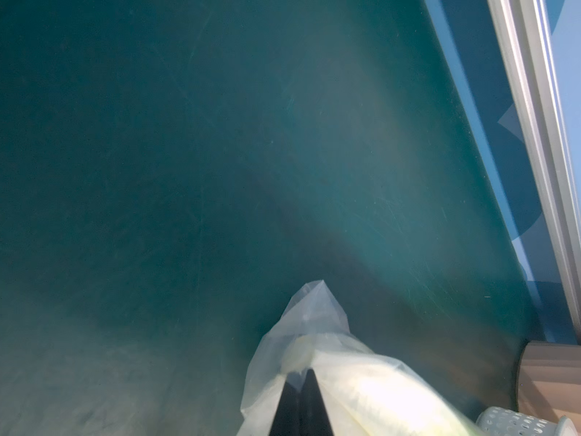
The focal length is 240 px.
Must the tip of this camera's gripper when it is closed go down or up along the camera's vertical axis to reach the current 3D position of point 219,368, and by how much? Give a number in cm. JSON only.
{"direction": "down", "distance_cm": 2.8}

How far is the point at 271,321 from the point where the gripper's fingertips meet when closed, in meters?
0.07

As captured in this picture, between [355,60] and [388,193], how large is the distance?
4.51 inches

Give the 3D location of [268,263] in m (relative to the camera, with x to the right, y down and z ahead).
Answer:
(-0.014, 0.030, 0.165)

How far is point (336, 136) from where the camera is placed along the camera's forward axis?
204 millimetres

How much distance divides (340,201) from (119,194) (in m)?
0.15

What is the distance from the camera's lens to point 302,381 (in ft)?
0.26

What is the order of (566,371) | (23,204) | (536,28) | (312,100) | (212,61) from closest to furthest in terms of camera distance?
1. (23,204)
2. (212,61)
3. (312,100)
4. (536,28)
5. (566,371)

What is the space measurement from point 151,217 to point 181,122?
0.05 metres

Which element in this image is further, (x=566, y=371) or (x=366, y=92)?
(x=566, y=371)

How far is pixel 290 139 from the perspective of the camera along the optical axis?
0.18 m

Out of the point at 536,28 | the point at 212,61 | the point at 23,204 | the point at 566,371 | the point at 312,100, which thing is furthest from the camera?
the point at 566,371

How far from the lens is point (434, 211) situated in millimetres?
282

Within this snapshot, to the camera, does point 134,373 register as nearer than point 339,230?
Yes

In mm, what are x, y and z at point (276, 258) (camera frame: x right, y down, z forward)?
(-9, 27, 168)

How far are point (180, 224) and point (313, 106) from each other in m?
0.13

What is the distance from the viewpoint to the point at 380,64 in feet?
0.79

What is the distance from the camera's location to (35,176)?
11.0cm

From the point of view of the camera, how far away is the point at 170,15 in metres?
0.14

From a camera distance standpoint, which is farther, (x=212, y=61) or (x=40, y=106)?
(x=212, y=61)

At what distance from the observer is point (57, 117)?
0.12 meters

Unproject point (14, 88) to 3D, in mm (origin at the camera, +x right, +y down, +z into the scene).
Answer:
(-114, -50, 110)

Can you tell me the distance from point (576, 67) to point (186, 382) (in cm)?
44.0

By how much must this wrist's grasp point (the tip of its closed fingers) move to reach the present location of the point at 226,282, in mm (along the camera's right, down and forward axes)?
(-43, -19, 58)

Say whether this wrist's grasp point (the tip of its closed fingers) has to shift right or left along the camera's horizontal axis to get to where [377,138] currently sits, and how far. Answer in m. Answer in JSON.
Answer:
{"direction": "right", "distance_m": 0.079}

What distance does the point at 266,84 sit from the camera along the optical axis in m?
0.17

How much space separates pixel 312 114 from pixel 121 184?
0.438ft
